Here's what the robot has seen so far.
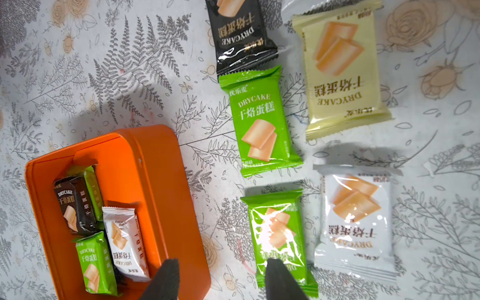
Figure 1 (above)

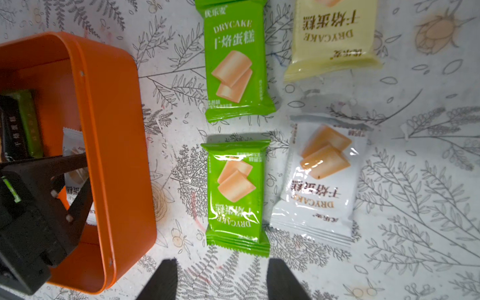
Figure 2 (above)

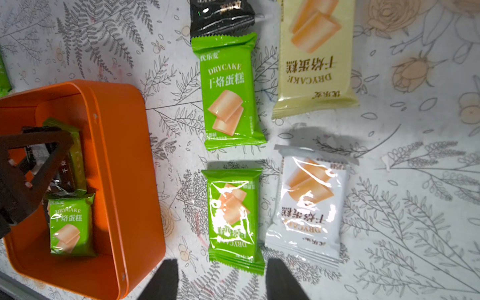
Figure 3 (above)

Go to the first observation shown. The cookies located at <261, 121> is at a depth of 180 millimetres.
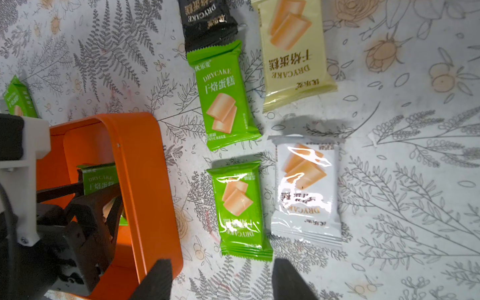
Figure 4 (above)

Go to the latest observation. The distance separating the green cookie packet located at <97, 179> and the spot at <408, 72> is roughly 296 millimetres.
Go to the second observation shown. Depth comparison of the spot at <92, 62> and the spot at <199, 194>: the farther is the spot at <199, 194>.
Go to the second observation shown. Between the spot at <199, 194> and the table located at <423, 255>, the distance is 161 millimetres.
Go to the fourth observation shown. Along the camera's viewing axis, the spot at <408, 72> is 153 millimetres out.
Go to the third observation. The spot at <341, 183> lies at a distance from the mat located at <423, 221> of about 57 millimetres.
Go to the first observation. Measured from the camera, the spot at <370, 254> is 171 millimetres away.
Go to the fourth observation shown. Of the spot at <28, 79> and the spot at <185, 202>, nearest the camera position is the spot at <185, 202>.
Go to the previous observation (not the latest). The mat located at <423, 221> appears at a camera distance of 157 millimetres.
